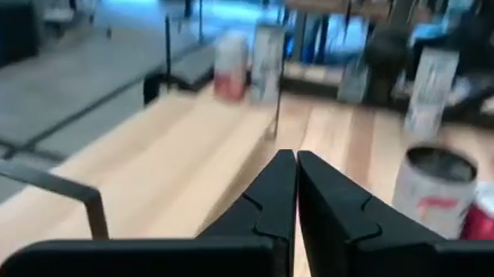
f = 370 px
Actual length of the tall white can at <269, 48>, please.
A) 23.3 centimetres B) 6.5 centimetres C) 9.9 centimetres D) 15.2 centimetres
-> D
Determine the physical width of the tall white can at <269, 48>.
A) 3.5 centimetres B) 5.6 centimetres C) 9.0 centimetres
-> B
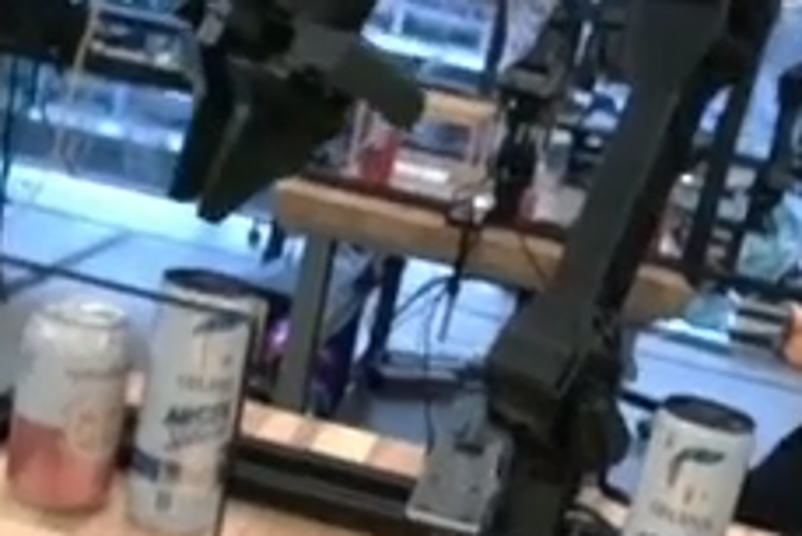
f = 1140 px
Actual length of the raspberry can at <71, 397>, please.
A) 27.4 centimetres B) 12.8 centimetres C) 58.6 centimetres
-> B
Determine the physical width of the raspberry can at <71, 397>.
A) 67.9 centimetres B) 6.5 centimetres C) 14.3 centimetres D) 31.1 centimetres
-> B
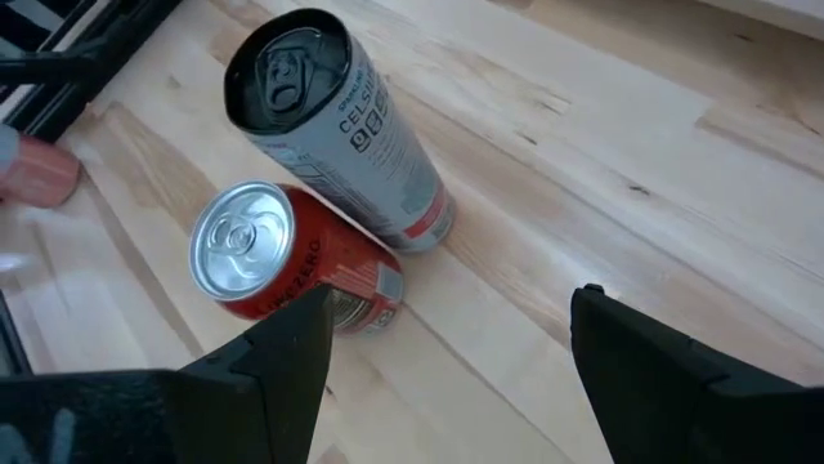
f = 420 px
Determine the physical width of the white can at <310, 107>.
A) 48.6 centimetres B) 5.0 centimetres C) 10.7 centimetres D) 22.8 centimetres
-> B
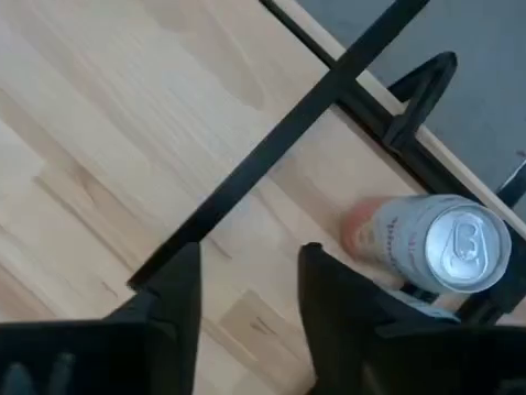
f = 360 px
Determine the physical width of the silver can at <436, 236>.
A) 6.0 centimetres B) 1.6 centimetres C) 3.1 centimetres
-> A
